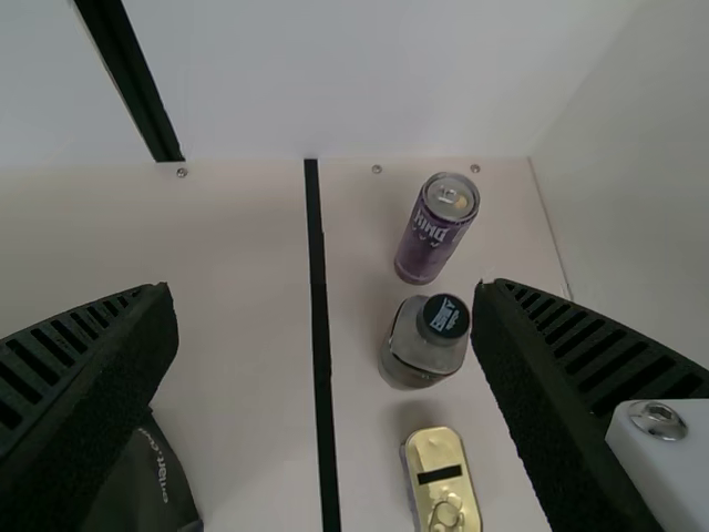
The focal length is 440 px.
Guess how far the SPAM tin near (440, 452) is from the lens.
A: 74.6 cm
B: 11.9 cm
C: 40.4 cm
D: 21.9 cm
-> C
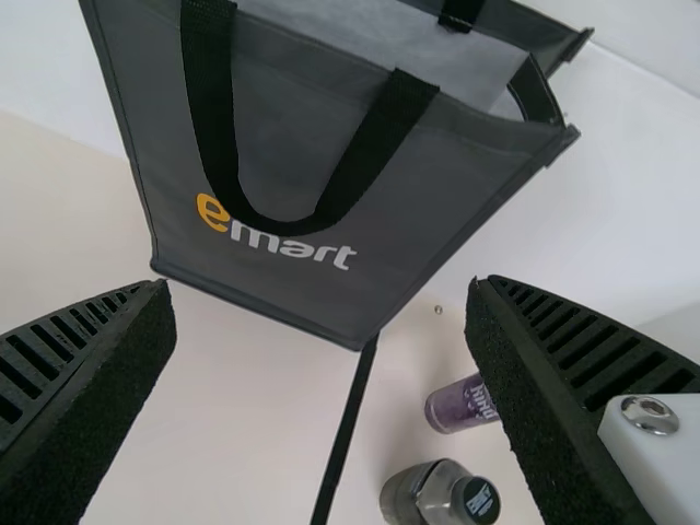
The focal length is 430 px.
Guess how far the tabletop near (241, 416) is from the lens.
A: 100.7 cm
B: 49.4 cm
-> B
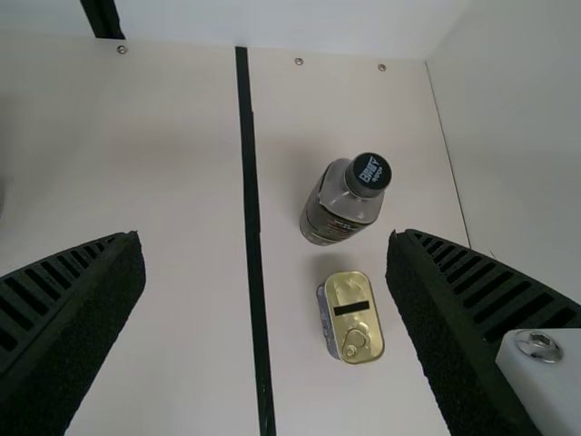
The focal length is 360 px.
Guess how far the dark bottle near (336, 213) is from the lens.
A: 35.6 cm
B: 84.1 cm
C: 23.1 cm
D: 54.7 cm
-> A
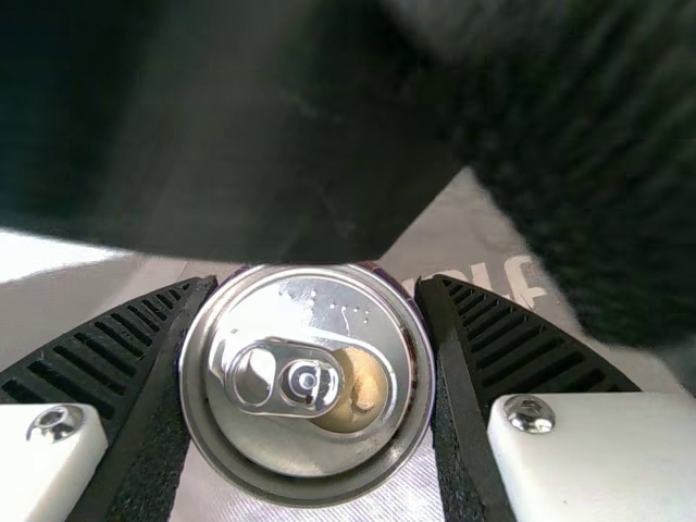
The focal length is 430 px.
Guess how far pixel (253, 429) is from the lens.
A: 15.6 cm
B: 9.3 cm
-> B
